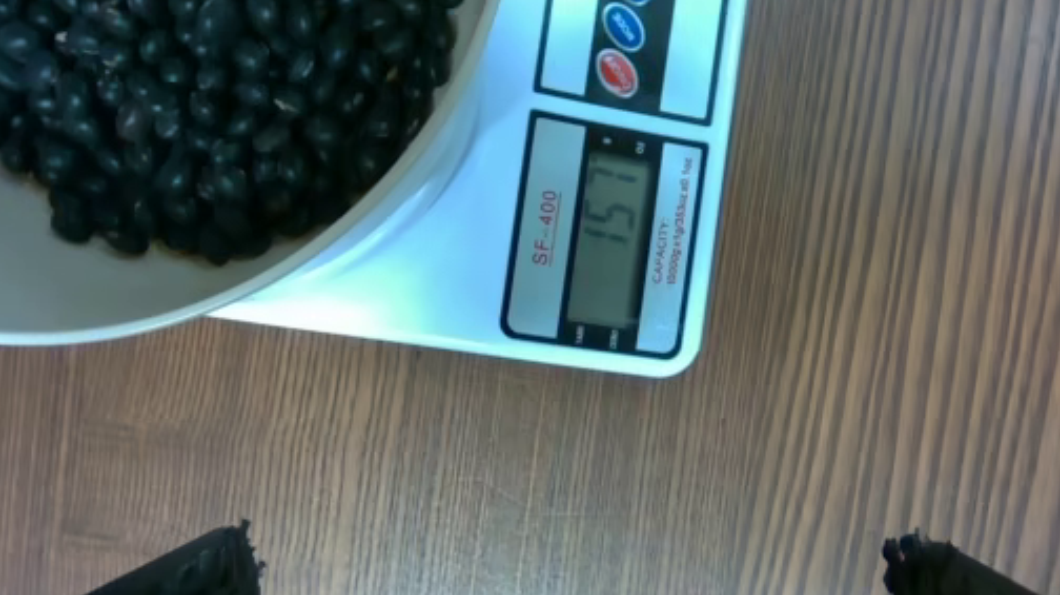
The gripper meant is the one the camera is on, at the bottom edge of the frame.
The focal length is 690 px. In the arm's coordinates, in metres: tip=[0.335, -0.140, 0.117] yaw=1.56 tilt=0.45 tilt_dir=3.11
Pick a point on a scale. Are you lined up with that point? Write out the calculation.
Scale: at (549, 270)
Where the gripper would land: (585, 431)
Offset right in the image ≈ -0.011 m
Offset up in the image ≈ 0.051 m
Image right, in the arm's axes = (cos(yaw), sin(yaw)) = (cos(1.56), sin(1.56)) = (0.011, 1.000)
Image up, in the arm's axes = (-sin(yaw), cos(yaw)) = (-1.000, 0.011)
Move = offset right × image right + offset up × image up = -0.011 × (0.011, 1.000) + 0.051 × (-1.000, 0.011) = (-0.051, -0.010) m
New position = tip + move = (0.335, -0.140) + (-0.051, -0.010) = (0.284, -0.150) m
Distance to move = √((-0.051)² + (-0.010)²) = 0.052 m
Lined up (within 0.02 m)? 0.052 ≥ 0.02, so no
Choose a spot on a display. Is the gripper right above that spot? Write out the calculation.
Display: at (615, 209)
Where the gripper would land: (585, 431)
Offset right in the image ≈ 0.008 m
Offset up in the image ≈ 0.069 m
Image right, in the arm's axes = (cos(yaw), sin(yaw)) = (cos(1.56), sin(1.56)) = (0.011, 1.000)
Image up, in the arm's axes = (-sin(yaw), cos(yaw)) = (-1.000, 0.011)
Move = offset right × image right + offset up × image up = 0.008 × (0.011, 1.000) + 0.069 × (-1.000, 0.011) = (-0.069, 0.009) m
New position = tip + move = (0.335, -0.140) + (-0.069, 0.009) = (0.266, -0.131) m
Distance to move = √((-0.069)² + 0.009²) = 0.070 m
Lined up (within 0.02 m)? 0.070 ≥ 0.02, so no
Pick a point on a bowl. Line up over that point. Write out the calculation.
Bowl: at (15, 286)
Where the gripper would land: (585, 431)
Offset right in the image ≈ -0.126 m
Offset up in the image ≈ 0.042 m
Image right, in the arm's axes = (cos(yaw), sin(yaw)) = (cos(1.56), sin(1.56)) = (0.011, 1.000)
Image up, in the arm's axes = (-sin(yaw), cos(yaw)) = (-1.000, 0.011)
Move = offset right × image right + offset up × image up = -0.126 × (0.011, 1.000) + 0.042 × (-1.000, 0.011) = (-0.043, -0.126) m
New position = tip + move = (0.335, -0.140) + (-0.043, -0.126) = (0.292, -0.266) m
Distance to move = √((-0.043)² + (-0.126)²) = 0.133 m
Lined up to begin with (within 0.02 m)? 0.133 ≥ 0.02, so no
